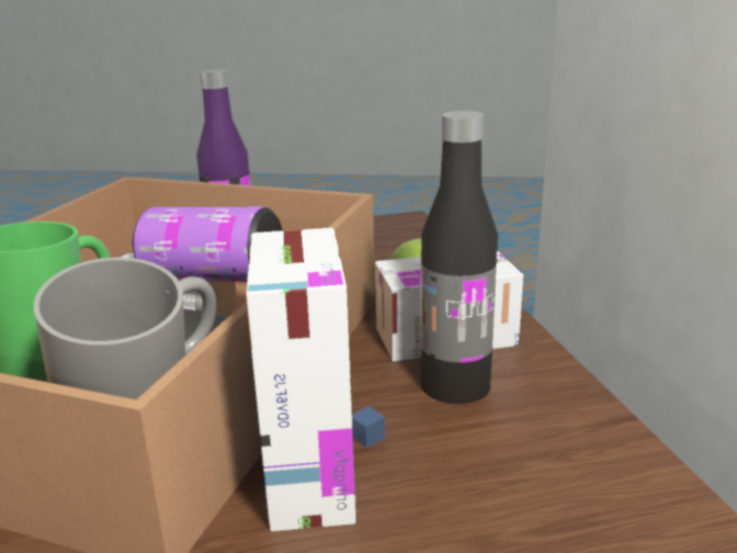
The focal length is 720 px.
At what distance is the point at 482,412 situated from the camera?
0.583 m

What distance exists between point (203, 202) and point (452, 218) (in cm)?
35.3

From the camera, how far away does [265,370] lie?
41.5cm

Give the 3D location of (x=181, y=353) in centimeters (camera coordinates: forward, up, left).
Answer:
(46.8, -5.1, 12.3)

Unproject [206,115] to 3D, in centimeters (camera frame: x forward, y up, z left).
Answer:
(80.5, 18.2, 18.3)

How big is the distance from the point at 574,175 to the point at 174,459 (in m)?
0.752

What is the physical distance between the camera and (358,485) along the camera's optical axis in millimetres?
504

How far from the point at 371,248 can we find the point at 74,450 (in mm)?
395

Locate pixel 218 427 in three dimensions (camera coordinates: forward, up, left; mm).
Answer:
(469, -99, 99)

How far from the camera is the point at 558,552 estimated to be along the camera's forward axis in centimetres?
44.5

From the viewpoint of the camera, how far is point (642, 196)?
0.862 meters

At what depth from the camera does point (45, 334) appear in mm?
420

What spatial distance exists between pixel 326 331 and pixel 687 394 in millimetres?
574

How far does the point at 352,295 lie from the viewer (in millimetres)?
702

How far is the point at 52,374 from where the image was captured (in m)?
0.440

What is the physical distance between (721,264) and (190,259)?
1.738ft

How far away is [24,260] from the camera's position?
0.497 meters
